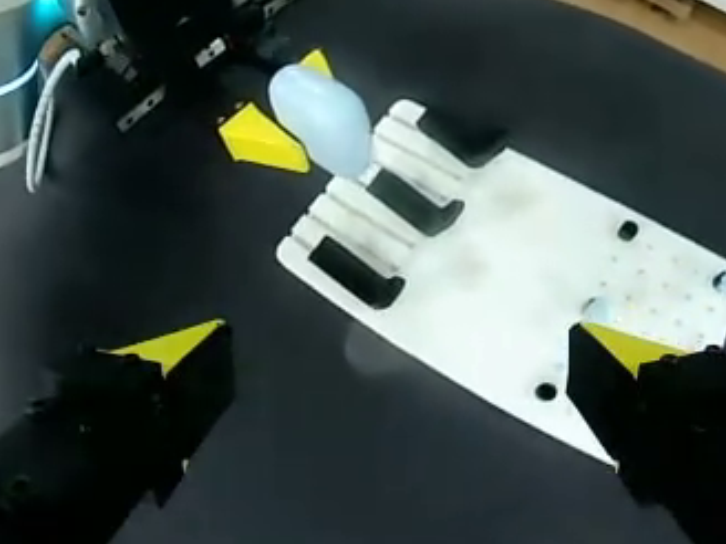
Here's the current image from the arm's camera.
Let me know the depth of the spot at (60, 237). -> roughly 37.6 cm
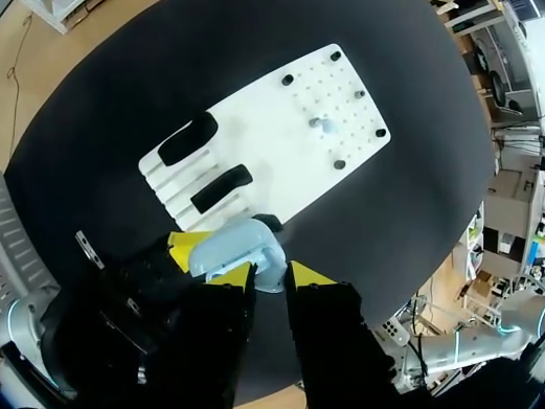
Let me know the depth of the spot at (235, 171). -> roughly 21.1 cm
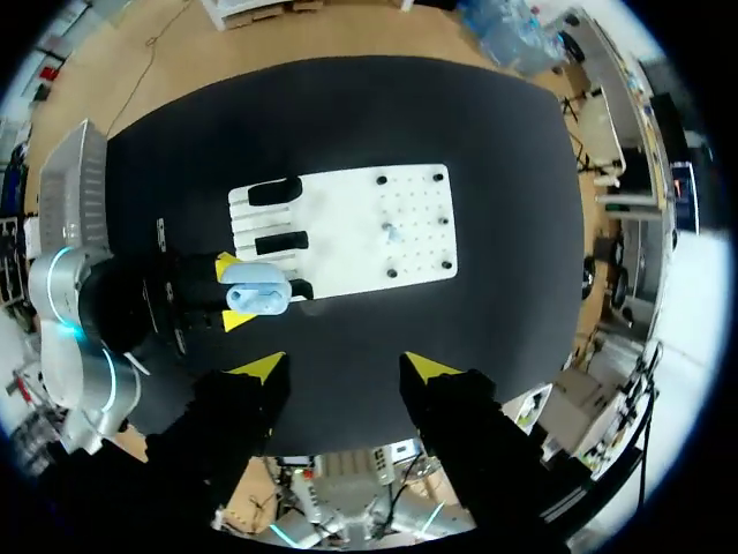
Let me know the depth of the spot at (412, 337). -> roughly 34.7 cm
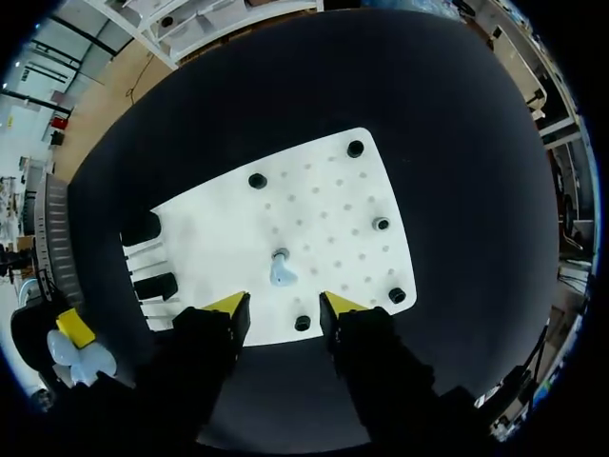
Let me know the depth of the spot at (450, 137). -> roughly 14.0 cm
